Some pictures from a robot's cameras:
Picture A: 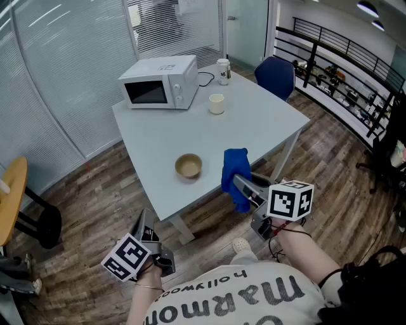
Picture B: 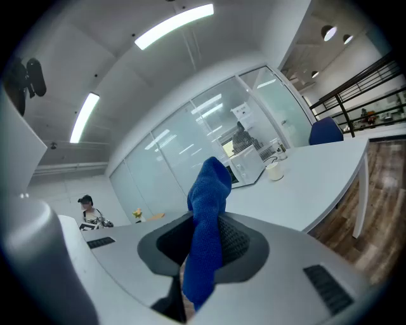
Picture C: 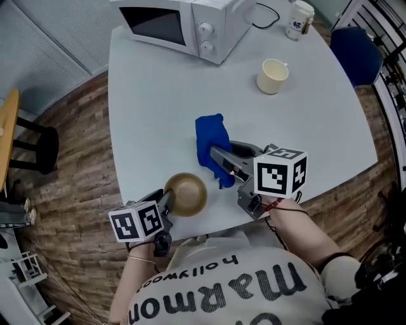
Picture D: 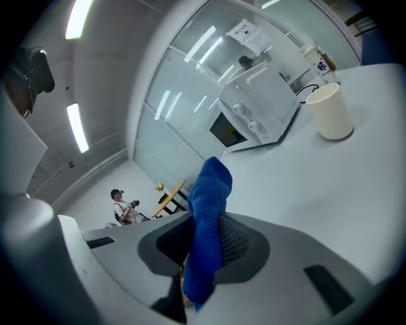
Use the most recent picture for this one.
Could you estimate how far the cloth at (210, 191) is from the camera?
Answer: About 0.1 m.
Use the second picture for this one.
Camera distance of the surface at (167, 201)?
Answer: About 1.9 m.
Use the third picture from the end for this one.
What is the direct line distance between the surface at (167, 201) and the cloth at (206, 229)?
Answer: About 2.1 m.
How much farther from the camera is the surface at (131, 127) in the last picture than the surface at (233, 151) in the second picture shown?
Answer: 0.3 m.
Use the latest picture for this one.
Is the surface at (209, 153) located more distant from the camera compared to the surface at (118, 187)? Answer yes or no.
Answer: No.
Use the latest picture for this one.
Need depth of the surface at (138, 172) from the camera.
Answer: About 2.8 m.
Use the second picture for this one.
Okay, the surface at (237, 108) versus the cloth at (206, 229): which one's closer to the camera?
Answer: The cloth at (206, 229).
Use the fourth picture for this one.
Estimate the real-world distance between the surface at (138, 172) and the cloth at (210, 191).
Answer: About 3.5 m.
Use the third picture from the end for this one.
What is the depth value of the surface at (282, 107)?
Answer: About 1.5 m.
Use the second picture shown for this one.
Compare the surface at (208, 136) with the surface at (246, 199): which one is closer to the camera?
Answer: The surface at (246, 199).
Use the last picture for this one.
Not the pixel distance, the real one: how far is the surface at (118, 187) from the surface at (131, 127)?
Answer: About 1.8 m.
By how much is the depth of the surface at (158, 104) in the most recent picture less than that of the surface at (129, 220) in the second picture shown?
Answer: 0.7 m.
